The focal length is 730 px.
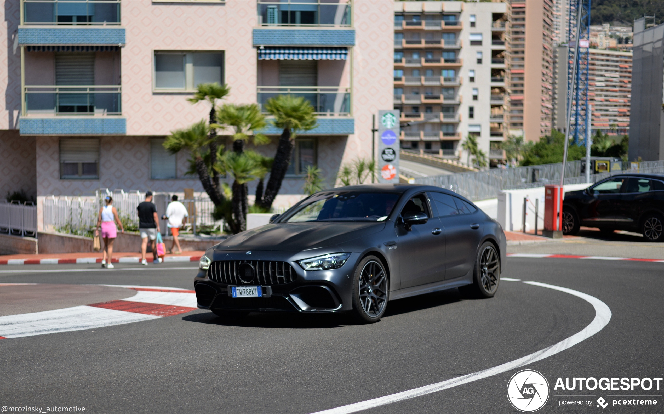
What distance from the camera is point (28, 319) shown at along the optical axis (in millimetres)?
8406

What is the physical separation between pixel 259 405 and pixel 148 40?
25.7 m

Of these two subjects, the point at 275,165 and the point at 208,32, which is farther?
the point at 208,32

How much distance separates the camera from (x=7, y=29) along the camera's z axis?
29.3m

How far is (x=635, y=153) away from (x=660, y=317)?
5411 cm

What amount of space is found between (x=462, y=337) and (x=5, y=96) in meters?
26.9

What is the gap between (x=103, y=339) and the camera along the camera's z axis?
721cm

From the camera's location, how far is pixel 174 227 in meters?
20.9

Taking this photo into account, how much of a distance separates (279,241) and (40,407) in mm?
3433

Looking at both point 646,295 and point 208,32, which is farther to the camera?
point 208,32

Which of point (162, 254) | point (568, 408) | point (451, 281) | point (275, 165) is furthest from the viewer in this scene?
point (275, 165)

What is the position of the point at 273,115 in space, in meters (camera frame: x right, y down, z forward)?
(-1.81, -2.86, 22.64)

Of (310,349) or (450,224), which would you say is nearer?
(310,349)

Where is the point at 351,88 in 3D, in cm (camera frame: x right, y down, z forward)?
(77, -478, 2919)

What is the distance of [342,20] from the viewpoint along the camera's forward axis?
97.7 ft

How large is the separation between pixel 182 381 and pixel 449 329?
10.5ft

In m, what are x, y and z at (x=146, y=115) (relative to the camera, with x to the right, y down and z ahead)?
(-7.22, -3.54, 28.28)

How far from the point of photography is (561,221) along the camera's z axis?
2172 centimetres

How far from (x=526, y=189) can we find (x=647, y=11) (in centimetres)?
3514

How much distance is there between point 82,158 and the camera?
29297mm

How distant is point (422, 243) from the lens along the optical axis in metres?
8.75

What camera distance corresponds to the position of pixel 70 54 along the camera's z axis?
29141mm

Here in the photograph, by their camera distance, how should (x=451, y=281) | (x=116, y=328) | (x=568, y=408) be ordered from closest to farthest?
(x=568, y=408) → (x=116, y=328) → (x=451, y=281)
